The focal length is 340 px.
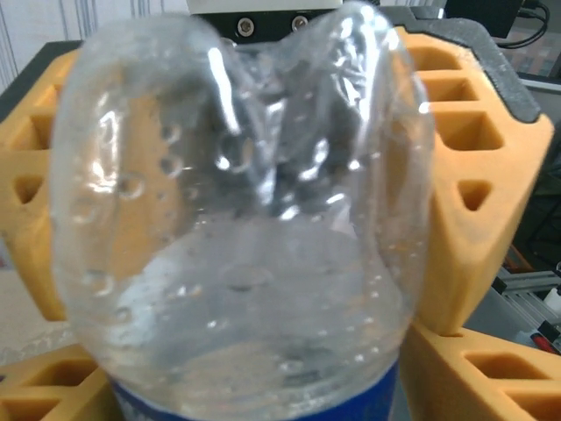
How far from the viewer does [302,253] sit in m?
0.055

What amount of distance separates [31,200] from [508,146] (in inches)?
3.33

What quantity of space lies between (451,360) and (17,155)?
0.091 m

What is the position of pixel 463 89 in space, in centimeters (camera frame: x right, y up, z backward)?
(3.9, 2.5, -7.1)

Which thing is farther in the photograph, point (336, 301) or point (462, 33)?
point (462, 33)

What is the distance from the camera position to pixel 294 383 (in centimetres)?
6.0

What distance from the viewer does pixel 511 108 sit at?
0.065 m

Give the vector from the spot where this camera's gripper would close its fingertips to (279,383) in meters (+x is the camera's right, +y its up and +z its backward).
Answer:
(0.000, 0.003, 0.034)

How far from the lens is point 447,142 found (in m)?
0.066

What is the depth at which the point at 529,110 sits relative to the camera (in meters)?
0.066

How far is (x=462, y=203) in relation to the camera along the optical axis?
0.051 metres

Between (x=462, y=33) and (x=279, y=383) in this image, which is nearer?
(x=279, y=383)

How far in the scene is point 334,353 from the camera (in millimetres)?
62

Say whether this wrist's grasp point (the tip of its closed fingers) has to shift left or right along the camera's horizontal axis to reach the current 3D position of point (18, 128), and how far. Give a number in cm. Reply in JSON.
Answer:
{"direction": "left", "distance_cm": 5.3}

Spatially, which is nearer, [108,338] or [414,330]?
[108,338]

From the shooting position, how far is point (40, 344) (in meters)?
0.483

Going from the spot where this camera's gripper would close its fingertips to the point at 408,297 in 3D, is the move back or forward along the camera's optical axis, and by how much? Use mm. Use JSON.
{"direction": "back", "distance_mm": 35}

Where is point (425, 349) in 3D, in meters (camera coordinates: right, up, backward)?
(0.032, -0.030, -0.073)

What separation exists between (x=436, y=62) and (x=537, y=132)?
31 millimetres

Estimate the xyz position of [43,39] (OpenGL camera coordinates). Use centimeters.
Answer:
(-33.9, 24.6, -49.1)

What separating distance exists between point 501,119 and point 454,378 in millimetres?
48

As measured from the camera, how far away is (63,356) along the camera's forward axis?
0.071 m

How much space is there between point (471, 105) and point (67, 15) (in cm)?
59.7

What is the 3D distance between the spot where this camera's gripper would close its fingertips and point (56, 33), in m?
0.587
